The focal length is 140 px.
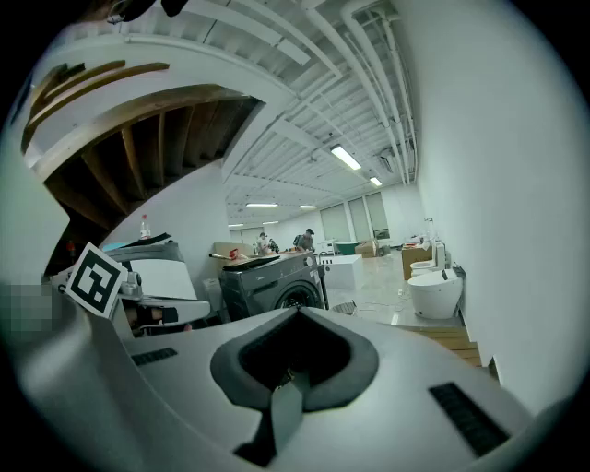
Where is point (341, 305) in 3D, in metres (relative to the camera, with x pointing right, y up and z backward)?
(0.596, -0.895, -1.657)

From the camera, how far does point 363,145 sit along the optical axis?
2765 mm

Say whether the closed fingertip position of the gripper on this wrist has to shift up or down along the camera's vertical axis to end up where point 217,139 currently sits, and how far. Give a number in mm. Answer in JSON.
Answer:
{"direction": "up", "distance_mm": 1470}

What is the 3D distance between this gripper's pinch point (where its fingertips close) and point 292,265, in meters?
0.86

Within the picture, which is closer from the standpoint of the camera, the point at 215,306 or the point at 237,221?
the point at 215,306

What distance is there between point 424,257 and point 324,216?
469.0cm

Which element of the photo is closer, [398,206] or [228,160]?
[228,160]

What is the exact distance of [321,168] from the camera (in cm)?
372.3

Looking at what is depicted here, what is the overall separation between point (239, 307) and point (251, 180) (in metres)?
3.60

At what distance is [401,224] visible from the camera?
15.420 feet

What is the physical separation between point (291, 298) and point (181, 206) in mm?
2100

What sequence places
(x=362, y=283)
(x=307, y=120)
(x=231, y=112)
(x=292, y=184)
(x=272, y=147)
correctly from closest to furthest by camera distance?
(x=231, y=112), (x=307, y=120), (x=272, y=147), (x=362, y=283), (x=292, y=184)

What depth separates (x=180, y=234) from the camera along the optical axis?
172.6 centimetres

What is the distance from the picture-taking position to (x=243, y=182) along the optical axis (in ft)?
11.83

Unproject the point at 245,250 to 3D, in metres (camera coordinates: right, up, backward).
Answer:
(-0.838, -0.226, -2.255)

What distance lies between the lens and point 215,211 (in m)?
2.24

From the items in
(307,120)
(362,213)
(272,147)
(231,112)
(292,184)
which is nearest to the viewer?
(231,112)

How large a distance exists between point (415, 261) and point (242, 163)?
14.241 ft

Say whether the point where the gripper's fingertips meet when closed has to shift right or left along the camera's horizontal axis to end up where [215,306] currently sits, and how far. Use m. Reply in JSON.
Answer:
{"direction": "left", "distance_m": 1.042}

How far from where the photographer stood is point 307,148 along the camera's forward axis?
2.77m

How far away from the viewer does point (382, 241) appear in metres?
5.21

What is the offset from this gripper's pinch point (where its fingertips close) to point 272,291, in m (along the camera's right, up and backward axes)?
(-0.133, -0.278, -0.695)

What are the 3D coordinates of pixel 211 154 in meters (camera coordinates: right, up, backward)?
(-1.395, 1.370, -1.909)

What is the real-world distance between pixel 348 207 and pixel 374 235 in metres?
1.63

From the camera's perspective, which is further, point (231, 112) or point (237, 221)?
point (237, 221)

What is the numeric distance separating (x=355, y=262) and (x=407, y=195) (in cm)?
392.3

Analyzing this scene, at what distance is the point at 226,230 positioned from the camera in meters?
2.40
